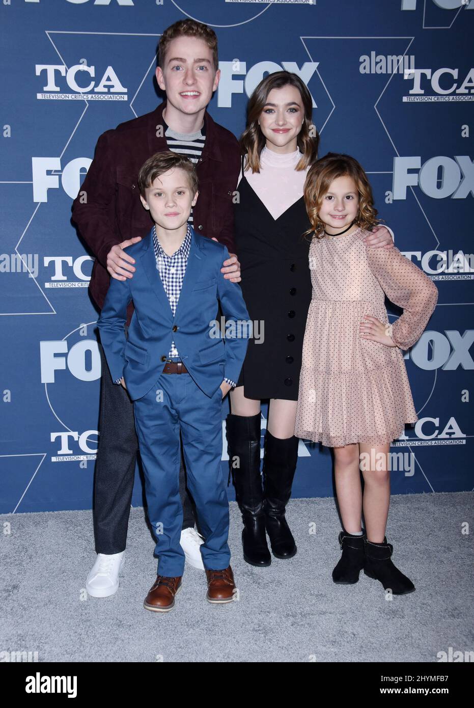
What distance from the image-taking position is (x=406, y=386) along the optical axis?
7.15 ft

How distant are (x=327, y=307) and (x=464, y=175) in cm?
115

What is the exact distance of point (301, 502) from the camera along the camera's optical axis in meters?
2.90

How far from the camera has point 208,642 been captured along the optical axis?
188cm

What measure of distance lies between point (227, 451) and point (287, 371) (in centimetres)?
59

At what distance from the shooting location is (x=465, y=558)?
2.38 meters

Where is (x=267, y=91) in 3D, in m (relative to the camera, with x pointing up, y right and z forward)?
(0.90, 0.10, 2.12)

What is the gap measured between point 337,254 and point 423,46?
122 centimetres

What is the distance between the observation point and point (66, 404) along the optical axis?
2758 mm

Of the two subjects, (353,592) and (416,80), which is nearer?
(353,592)

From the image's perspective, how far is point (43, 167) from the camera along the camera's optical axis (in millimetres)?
2557

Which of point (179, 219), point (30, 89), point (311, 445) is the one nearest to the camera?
point (179, 219)

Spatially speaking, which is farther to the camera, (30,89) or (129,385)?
(30,89)

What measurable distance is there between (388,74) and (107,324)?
1.70 meters

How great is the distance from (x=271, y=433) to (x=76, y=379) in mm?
930

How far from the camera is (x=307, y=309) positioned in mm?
2271

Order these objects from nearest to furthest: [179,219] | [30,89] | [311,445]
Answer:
[179,219] → [30,89] → [311,445]

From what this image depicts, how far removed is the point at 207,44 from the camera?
2.01 meters

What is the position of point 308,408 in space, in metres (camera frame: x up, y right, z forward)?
(-0.19, 0.25, 2.19)

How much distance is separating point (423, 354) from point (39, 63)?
2079 millimetres

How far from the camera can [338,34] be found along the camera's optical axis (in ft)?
8.59

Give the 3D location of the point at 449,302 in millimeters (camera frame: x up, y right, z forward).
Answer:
(238, 990, 2883)

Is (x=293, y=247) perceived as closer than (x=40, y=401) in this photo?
Yes
